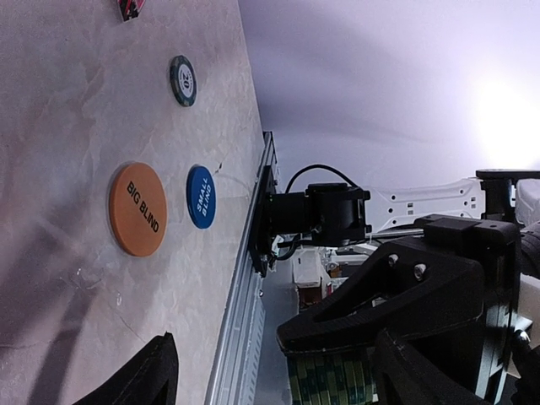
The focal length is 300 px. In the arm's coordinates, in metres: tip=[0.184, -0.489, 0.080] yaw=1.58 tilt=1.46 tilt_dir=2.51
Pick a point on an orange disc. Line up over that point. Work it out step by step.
Orange disc: at (137, 202)
Spot straight below the gripper: (105, 337)
Gap right in the image ~ 0.005 m
Gap up in the image ~ 0.067 m
Image right, in the arm's axes = (cos(yaw), sin(yaw)) = (cos(1.58), sin(1.58)) = (-0.009, 1.000)
Image up, in the arm's axes = (-sin(yaw), cos(yaw)) = (-1.000, -0.009)
Move = gap right * image right + gap up * image up = 0.005 * (-0.009, 1.000) + 0.067 * (-1.000, -0.009) = (-0.067, 0.004) m
New position = tip + move = (0.184, -0.489) + (-0.067, 0.004) = (0.117, -0.485) m
Distance to move = sqrt((-0.067)**2 + 0.004**2) = 0.067 m
Lined up before the move (within 0.02 m)? 0.067 >= 0.02, so no
